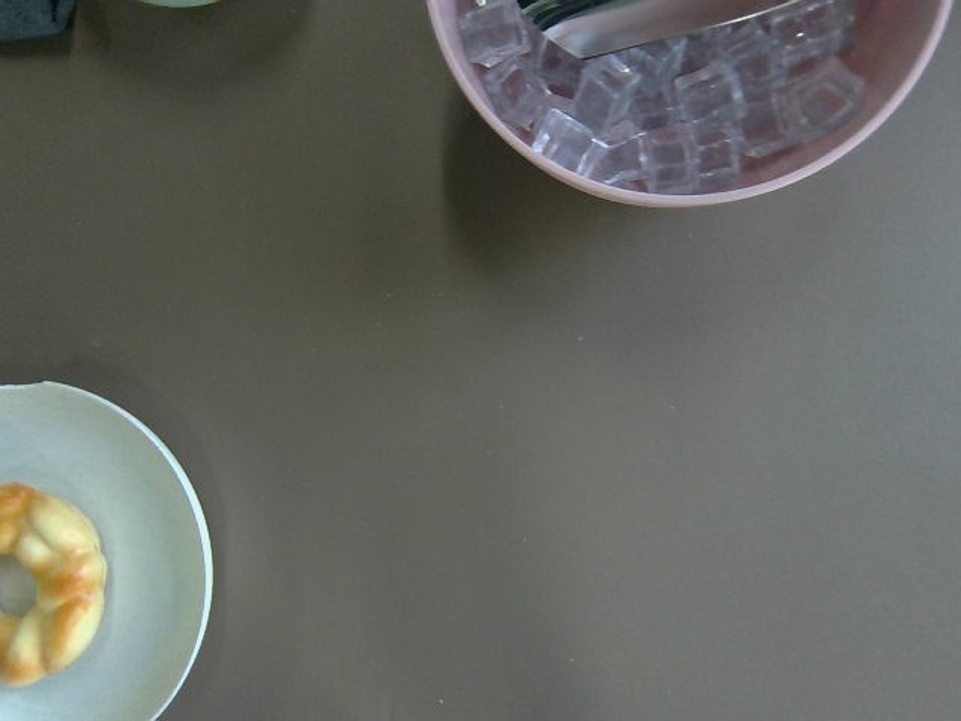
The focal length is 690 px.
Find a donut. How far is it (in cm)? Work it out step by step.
Location: (54, 541)
Opposite edges: (53, 496), (53, 672)
Size in the image = 672 − 496 = 176 px
Actual size ≈ 9.2 cm
Distance = focal length × actual size / size in the image = 690 × 9.2 / 176 = 36.1 cm
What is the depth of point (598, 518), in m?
0.356
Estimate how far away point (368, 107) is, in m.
0.369
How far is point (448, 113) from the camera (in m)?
0.365
